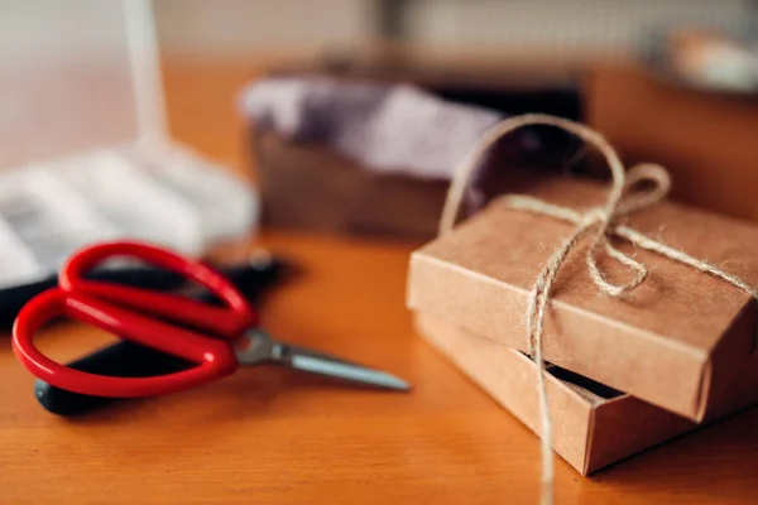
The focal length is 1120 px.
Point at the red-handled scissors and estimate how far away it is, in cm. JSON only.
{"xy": [164, 332], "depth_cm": 43.6}
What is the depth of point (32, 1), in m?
0.587
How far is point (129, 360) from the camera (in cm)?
43.6
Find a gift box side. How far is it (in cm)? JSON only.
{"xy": [574, 351], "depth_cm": 40.3}
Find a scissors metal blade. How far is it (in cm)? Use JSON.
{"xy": [313, 362], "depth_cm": 45.1}
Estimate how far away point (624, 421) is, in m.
0.404
